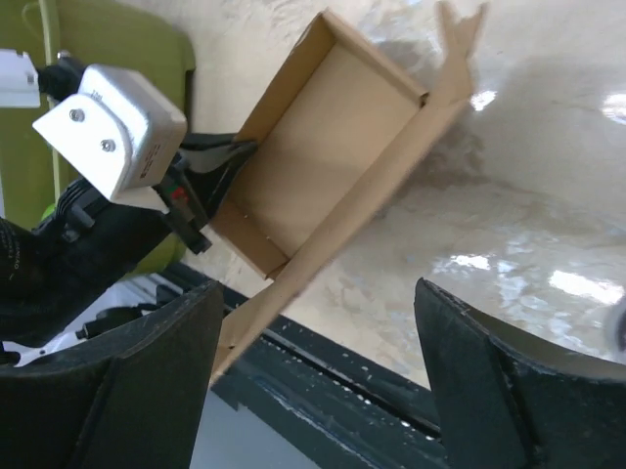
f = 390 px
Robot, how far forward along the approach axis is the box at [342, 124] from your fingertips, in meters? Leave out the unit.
0.196
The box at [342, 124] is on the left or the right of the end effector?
right
